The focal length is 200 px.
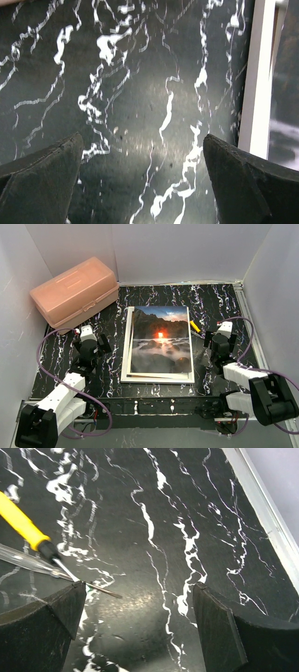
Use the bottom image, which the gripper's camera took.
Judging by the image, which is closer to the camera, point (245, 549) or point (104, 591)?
point (104, 591)

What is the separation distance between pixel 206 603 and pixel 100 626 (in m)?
0.12

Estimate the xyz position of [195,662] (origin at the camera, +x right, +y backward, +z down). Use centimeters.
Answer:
(4.5, -19.6, 10.1)

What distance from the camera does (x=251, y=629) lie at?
0.213 feet

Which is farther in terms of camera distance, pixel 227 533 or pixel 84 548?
pixel 227 533

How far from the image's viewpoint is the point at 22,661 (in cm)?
7.4

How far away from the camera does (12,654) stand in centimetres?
6.9

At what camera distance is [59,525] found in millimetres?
223

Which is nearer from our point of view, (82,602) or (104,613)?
(82,602)

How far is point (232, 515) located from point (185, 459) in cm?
10.4

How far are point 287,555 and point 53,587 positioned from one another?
0.924 feet

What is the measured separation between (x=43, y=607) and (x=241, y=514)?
259 millimetres

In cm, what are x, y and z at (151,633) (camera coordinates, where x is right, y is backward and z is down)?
(0.2, -19.9, 7.3)

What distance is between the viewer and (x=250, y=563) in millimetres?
244

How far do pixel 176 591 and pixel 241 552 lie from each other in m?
0.10

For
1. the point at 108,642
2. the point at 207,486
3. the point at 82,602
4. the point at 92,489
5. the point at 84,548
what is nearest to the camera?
the point at 82,602

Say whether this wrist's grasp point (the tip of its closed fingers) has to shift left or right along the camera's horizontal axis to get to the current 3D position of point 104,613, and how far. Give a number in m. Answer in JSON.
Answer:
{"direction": "left", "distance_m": 0.035}

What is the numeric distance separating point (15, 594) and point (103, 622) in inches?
3.51

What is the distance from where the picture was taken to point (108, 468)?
25.9 centimetres

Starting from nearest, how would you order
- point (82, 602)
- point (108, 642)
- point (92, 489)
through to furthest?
point (82, 602) < point (108, 642) < point (92, 489)

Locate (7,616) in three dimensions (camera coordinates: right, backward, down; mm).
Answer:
(-58, -81, 23)

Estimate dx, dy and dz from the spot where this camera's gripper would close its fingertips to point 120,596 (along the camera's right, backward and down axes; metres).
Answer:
(-0.021, -0.058, 0.018)

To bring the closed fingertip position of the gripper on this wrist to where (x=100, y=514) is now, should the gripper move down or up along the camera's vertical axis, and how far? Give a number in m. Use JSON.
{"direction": "up", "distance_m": 0.071}

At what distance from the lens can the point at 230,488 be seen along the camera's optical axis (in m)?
0.28

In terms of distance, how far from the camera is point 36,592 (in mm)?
196

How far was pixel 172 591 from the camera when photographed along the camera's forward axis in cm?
21.8

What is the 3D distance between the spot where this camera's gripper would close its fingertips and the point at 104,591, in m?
0.07
